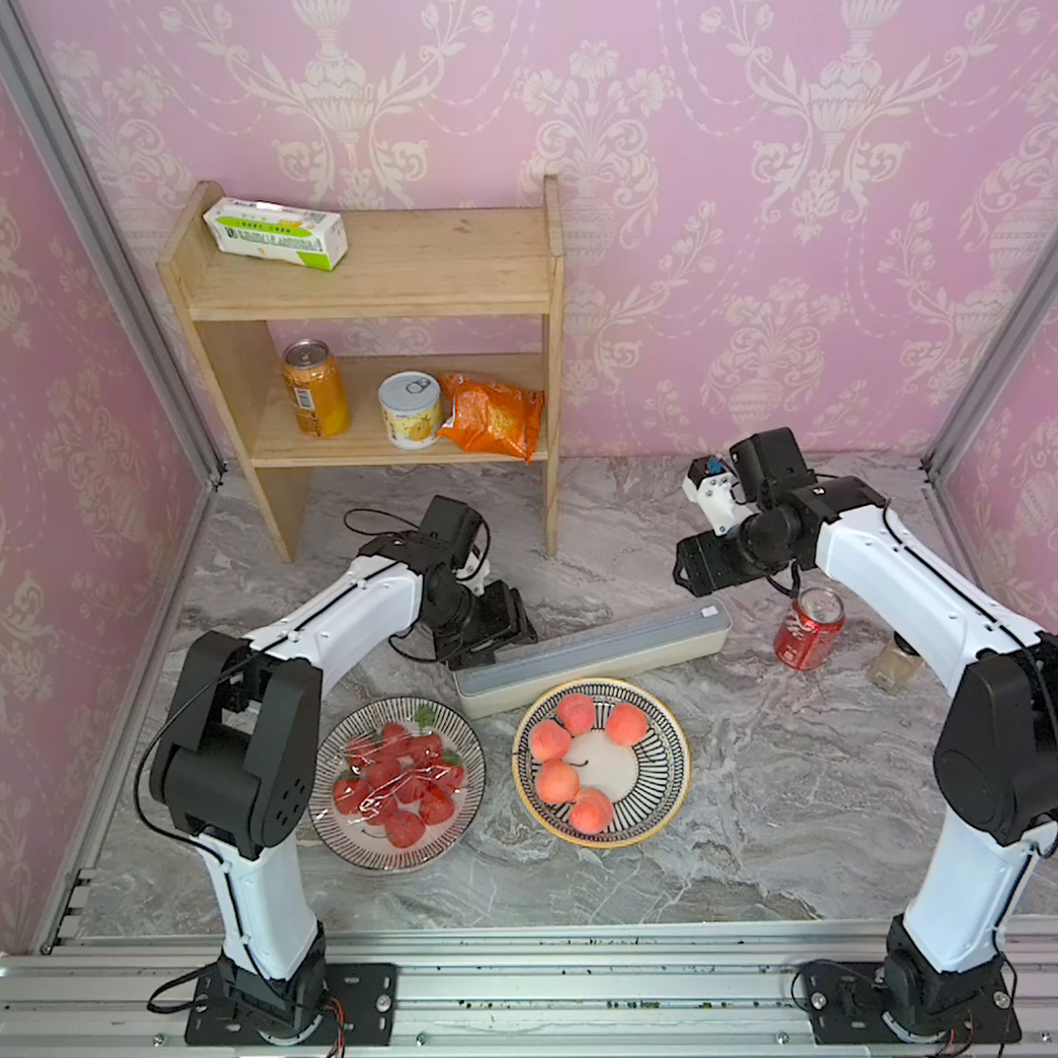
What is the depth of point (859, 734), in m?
0.94
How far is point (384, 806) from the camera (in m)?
0.84
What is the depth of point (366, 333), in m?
1.07
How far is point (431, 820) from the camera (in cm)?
84.7
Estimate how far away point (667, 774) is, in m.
0.89
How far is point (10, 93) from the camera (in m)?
0.80
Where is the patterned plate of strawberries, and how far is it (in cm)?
(411, 784), 85.2 cm
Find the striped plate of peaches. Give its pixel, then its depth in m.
(602, 763), 0.906 m
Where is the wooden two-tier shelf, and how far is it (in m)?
(474, 263), 0.834 m
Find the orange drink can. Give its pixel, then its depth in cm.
(316, 382), 88.6 cm
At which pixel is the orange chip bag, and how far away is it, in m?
(482, 419), 0.922 m
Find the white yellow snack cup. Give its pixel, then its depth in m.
(411, 399), 0.925 m
